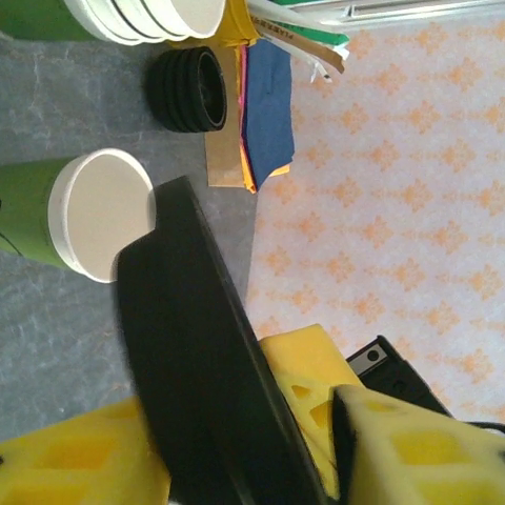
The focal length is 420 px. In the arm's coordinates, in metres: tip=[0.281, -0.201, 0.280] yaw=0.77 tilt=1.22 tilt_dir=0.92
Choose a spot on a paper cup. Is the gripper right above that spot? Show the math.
Paper cup: pixel (19, 216)
Going straight down, the gripper lands: left of the picture
Offset right in the picture ~ 0.106 m
Offset up in the picture ~ 0.010 m
Picture right, in the arm's axes = (cos(yaw), sin(yaw)) = (cos(0.77), sin(0.77)) = (0.718, 0.696)
Picture up, in the arm's axes = (-sin(yaw), cos(yaw)) = (-0.696, 0.718)
Move = offset right * picture right + offset up * picture up = 0.106 * (0.718, 0.696) + 0.010 * (-0.696, 0.718) = (0.069, 0.081) m
Goal = tip + move = (0.281, -0.201) + (0.069, 0.081) = (0.350, -0.120) m
Length of the move = sqrt(0.069**2 + 0.081**2) = 0.106 m
Lined up (within 0.02 m)? 0.106 >= 0.02, so no
